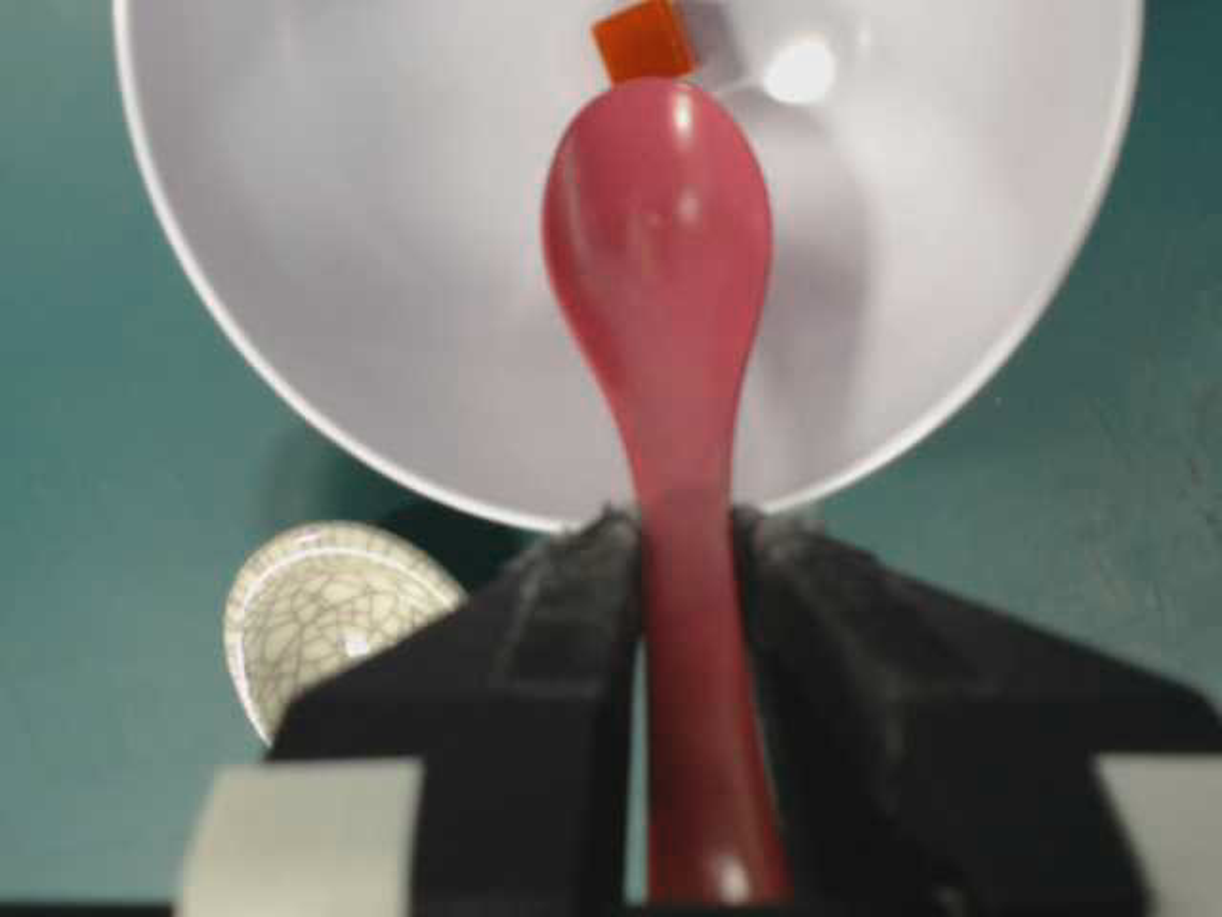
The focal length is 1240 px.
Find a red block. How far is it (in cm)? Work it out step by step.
Pixel: (644, 41)
Edges: (601, 57), (686, 30)
Apparent span = sqrt((686 - 601)^2 + (57 - 30)^2) = 89 px
Real span ≈ 1.5 cm
Distance from the camera = focal length * real span / apparent span = 1240 * 1.5 / 89 = 20.9 cm
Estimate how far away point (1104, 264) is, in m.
0.237
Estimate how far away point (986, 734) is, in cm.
7.9
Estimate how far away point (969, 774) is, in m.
0.077
